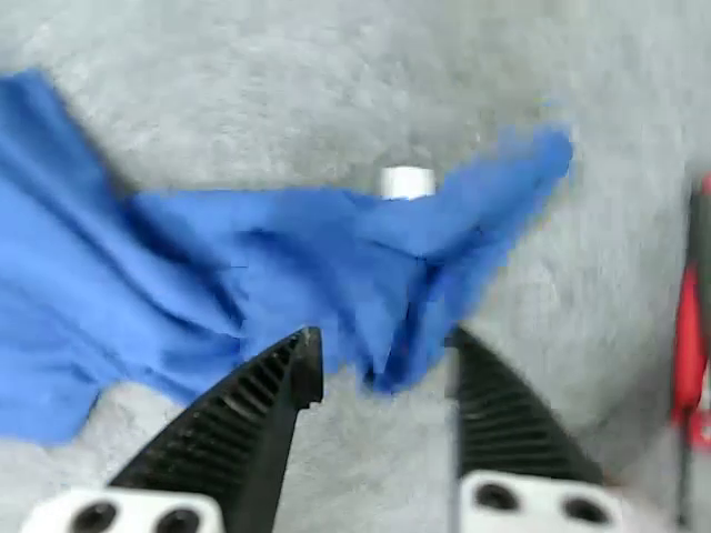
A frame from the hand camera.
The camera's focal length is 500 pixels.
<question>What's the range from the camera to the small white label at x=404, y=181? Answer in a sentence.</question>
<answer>The small white label at x=404, y=181 is at a depth of 27.3 cm.</answer>
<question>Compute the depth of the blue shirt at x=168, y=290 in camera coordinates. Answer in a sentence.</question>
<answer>The distance from the camera to the blue shirt at x=168, y=290 comes out to 25.9 cm.</answer>
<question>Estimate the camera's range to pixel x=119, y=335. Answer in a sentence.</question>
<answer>The distance from the camera to pixel x=119, y=335 comes out to 26.7 cm.</answer>
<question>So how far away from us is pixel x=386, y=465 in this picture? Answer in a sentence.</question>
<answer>Pixel x=386, y=465 is at a depth of 29.1 cm.</answer>
